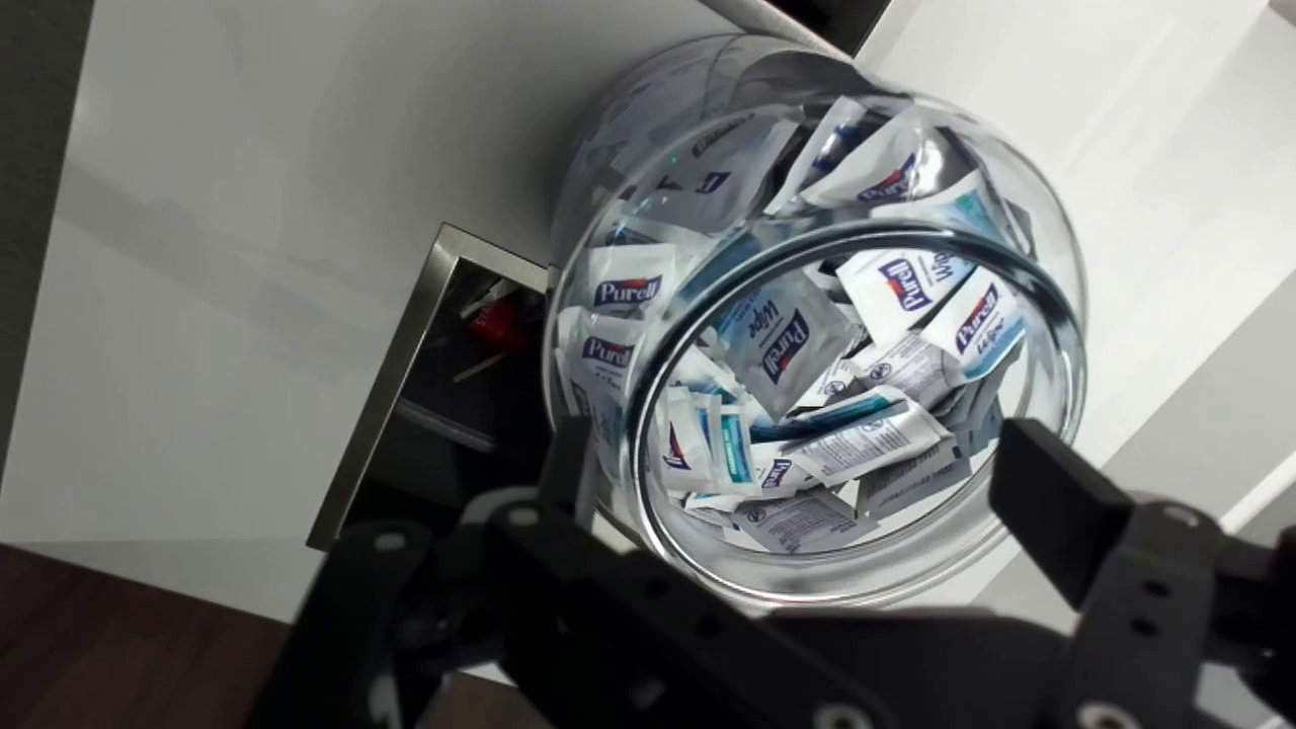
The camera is 45.1 cm above the work surface.
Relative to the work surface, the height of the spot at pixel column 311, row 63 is 0.0 cm.
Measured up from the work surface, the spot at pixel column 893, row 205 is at 19.6 cm.
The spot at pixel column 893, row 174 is 19.0 cm above the work surface.
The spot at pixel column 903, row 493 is 19.0 cm above the work surface.
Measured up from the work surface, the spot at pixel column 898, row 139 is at 18.7 cm.
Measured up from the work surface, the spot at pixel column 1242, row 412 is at 5.3 cm.
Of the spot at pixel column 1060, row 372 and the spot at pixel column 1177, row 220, the spot at pixel column 1177, row 220 is lower.
